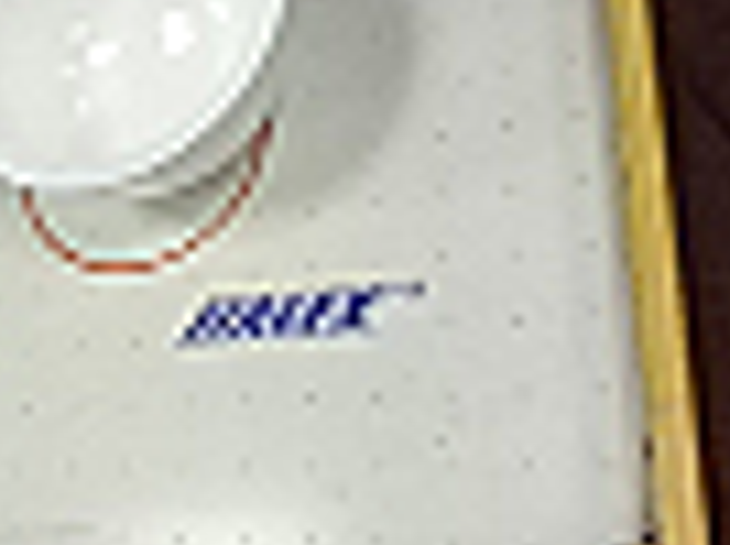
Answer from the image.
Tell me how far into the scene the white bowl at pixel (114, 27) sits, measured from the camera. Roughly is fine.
41 cm, roughly.
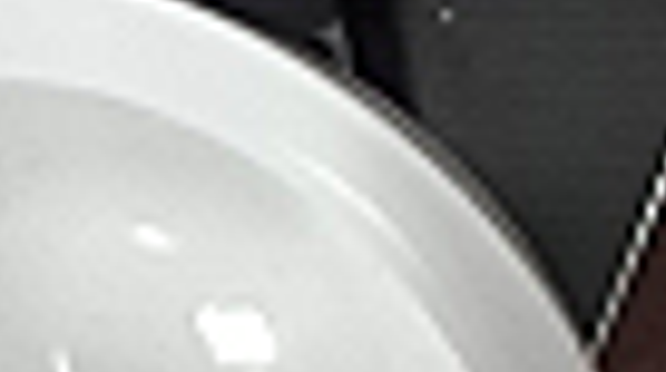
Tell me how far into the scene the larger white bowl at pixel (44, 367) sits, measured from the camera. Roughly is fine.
18 cm, roughly.
